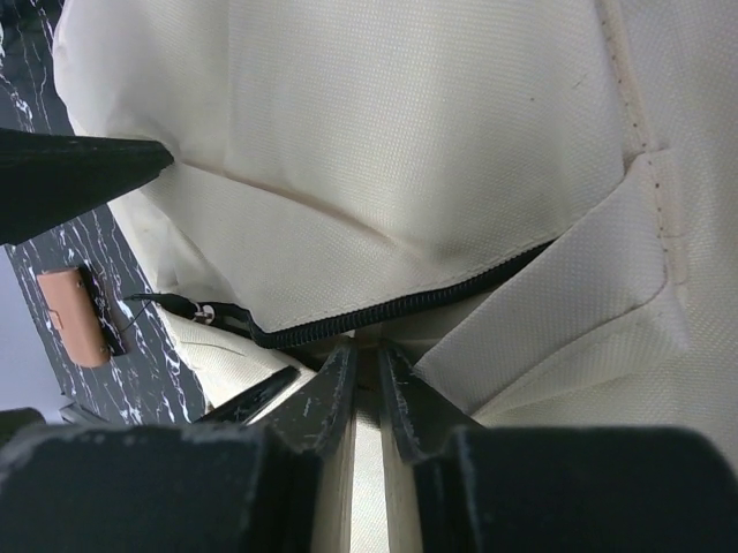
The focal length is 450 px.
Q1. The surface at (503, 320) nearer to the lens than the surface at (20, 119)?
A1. yes

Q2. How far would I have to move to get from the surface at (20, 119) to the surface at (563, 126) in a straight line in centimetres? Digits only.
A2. 52.2

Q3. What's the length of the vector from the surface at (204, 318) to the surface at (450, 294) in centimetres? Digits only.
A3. 11.6

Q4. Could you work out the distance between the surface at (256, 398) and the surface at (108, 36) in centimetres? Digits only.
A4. 14.6

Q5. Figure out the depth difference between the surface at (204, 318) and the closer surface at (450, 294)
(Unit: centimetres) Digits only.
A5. 7.3

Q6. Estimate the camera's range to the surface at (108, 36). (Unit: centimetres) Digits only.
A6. 16.7

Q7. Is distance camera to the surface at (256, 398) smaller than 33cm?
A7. yes

